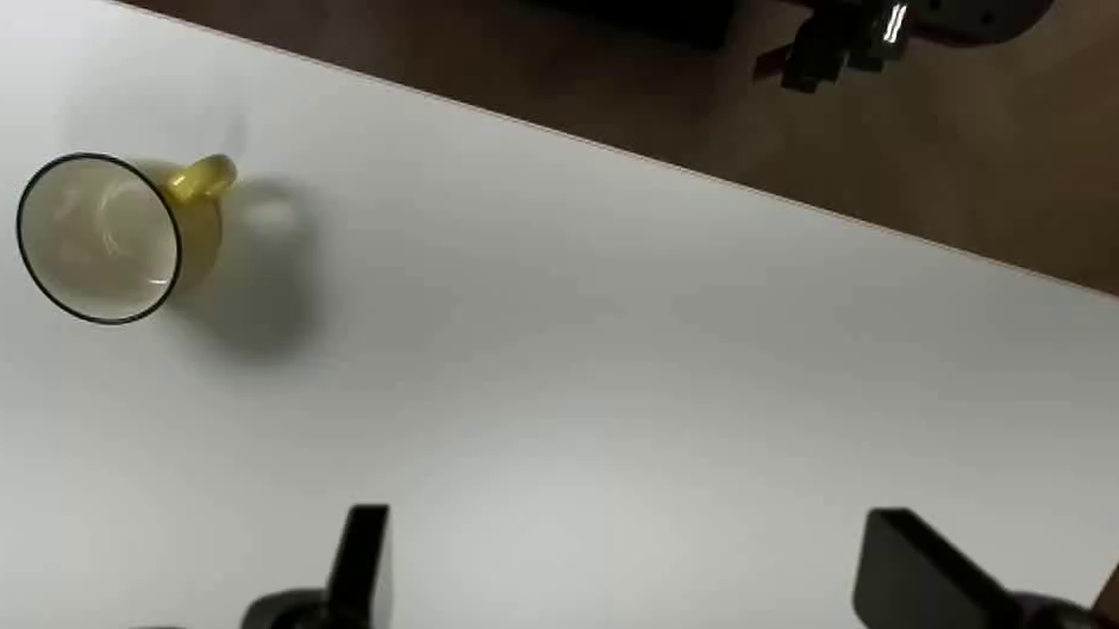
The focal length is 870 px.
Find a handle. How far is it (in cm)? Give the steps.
Position in the image: (205, 180)
Edges: (173, 197), (235, 166)
Apparent size = sqrt((235 - 173)**2 + (197 - 166)**2) = 69 px
Real size ~ 4.3 cm
Distance from the camera = focal length * real size / apparent size = 870 * 4.3 / 69 = 54.2 cm
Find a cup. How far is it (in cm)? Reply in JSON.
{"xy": [120, 222], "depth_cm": 59.0}
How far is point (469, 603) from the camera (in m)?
0.67
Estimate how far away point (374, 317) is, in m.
0.60
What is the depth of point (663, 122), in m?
1.25
